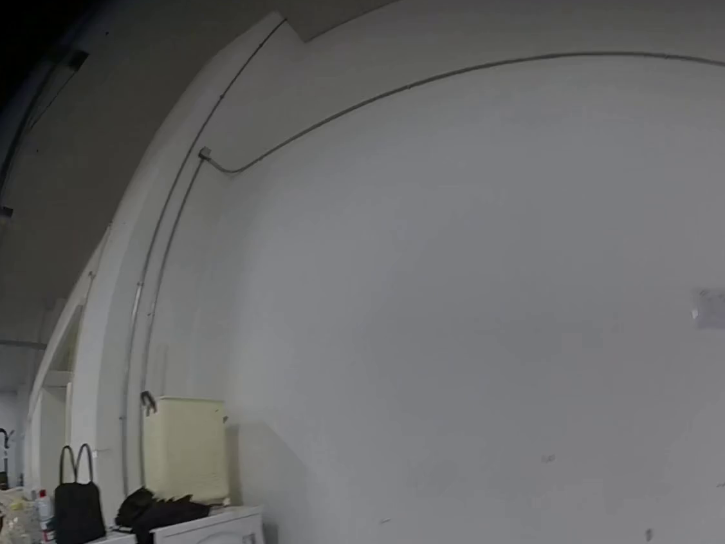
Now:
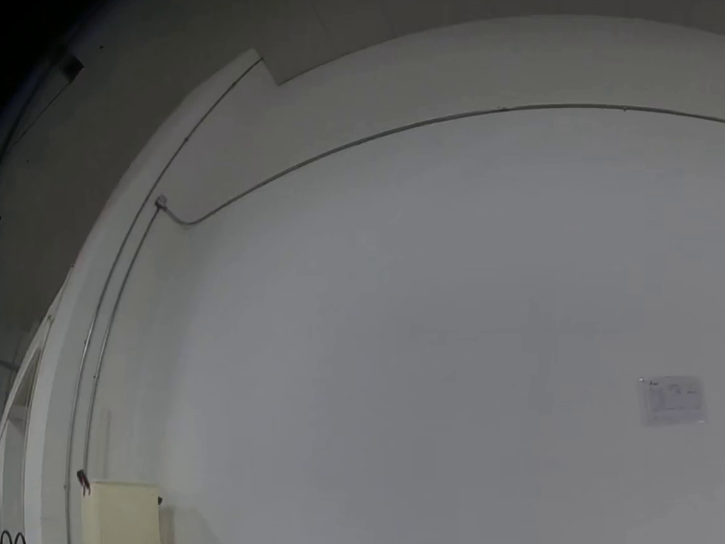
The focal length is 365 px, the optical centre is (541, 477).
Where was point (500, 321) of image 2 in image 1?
[565, 237]
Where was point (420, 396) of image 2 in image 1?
[495, 300]
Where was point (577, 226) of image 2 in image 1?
[629, 161]
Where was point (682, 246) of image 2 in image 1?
[723, 181]
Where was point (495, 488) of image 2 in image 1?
[565, 377]
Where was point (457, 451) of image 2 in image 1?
[530, 345]
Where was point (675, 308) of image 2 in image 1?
[719, 233]
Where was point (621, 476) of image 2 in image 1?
[676, 369]
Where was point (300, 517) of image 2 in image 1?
[377, 412]
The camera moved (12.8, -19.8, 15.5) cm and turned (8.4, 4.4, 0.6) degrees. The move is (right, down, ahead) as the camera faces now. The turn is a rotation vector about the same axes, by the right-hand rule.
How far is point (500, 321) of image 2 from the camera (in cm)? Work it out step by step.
Same point in image 1: (565, 237)
Lens distortion: too large to triangulate
Estimated depth ≈ 117.1 cm
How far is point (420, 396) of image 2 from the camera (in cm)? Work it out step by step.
Same point in image 1: (495, 300)
Lens distortion: too large to triangulate
Estimated depth ≈ 115.7 cm
